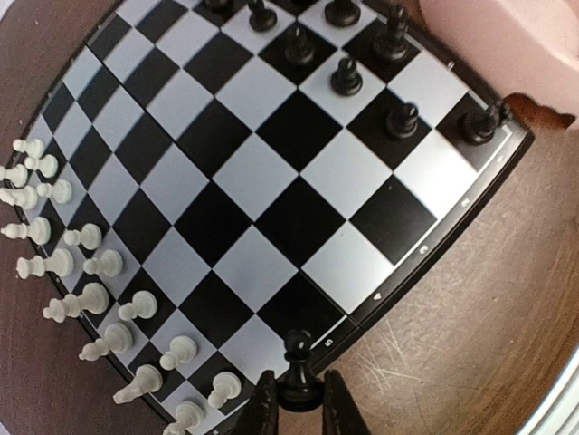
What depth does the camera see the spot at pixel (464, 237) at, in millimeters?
approx. 148 millimeters
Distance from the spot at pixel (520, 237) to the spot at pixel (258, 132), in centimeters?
approx. 15.7 centimeters
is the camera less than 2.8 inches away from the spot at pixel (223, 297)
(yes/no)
no
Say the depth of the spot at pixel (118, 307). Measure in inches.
approx. 6.2 inches
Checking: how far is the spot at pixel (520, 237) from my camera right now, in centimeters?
approx. 14.4 centimeters
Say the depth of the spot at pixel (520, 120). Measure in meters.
approx. 0.128 meters
